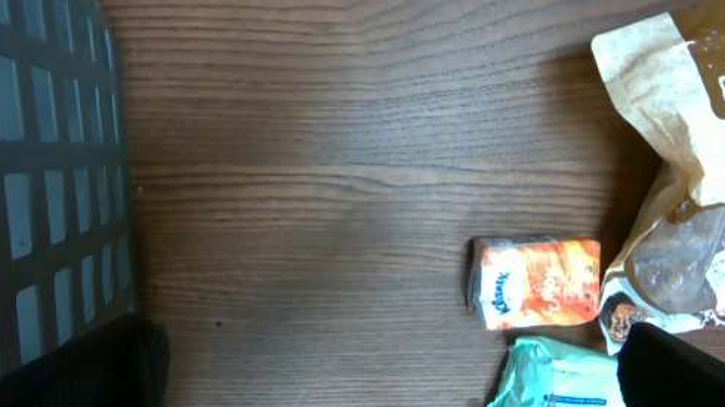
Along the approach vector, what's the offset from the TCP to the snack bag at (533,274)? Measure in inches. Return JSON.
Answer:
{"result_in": 6.4}
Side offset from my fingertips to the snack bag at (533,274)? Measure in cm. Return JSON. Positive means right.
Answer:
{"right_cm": 8.7}
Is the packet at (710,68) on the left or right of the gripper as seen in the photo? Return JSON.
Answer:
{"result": "right"}
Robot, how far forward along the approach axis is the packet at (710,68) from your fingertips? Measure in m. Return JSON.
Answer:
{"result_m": 0.176}
